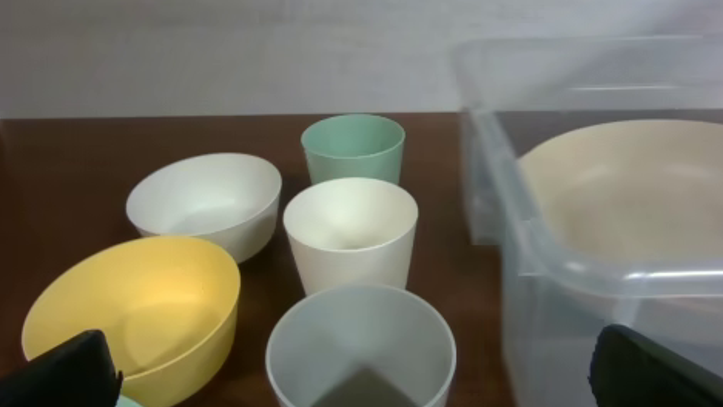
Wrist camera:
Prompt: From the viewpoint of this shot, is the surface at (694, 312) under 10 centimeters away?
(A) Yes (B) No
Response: (B)

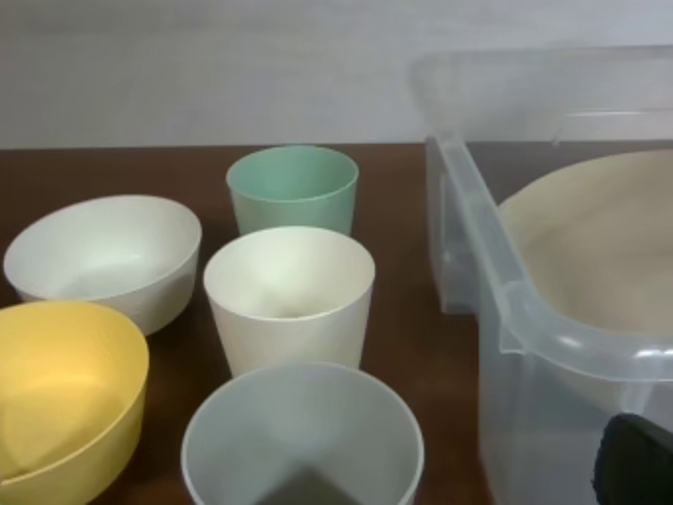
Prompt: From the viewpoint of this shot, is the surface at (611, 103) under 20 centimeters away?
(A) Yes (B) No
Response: (B)

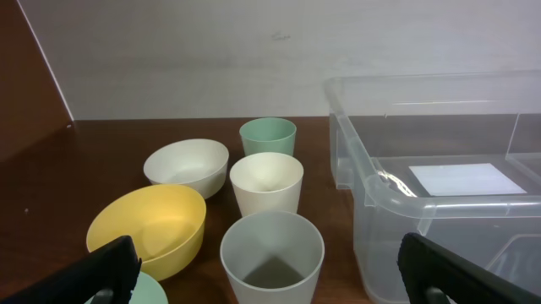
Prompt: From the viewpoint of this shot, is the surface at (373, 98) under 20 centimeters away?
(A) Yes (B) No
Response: (B)

